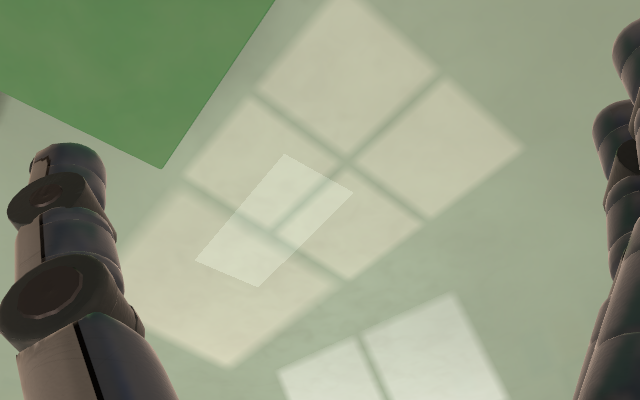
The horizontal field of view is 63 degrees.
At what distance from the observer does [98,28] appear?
0.918ft

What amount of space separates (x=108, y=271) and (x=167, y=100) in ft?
0.795

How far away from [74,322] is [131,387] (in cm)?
1.5

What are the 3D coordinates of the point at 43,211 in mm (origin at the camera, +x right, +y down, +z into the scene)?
(-52, 2, 99)

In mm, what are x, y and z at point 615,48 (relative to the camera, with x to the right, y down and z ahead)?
(59, -30, 104)

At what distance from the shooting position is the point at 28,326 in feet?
0.251

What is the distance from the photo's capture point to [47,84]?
30.1 centimetres

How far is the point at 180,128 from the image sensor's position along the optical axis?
0.323m

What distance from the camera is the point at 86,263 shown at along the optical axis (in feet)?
0.277

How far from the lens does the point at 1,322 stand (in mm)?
78

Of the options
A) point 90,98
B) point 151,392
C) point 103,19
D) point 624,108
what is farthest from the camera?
point 90,98

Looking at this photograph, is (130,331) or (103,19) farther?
(103,19)

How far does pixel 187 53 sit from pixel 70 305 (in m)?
0.236

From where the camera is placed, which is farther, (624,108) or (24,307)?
(624,108)

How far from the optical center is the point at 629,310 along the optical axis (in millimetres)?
56

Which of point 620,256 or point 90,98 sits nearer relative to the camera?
point 620,256

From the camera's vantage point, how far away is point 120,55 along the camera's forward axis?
0.290 meters

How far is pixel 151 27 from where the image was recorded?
280 mm

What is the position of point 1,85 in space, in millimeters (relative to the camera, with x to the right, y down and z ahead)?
(-185, -66, 301)

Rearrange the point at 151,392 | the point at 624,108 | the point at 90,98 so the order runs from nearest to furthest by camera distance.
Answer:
the point at 151,392 → the point at 624,108 → the point at 90,98

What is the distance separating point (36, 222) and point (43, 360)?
0.033 meters
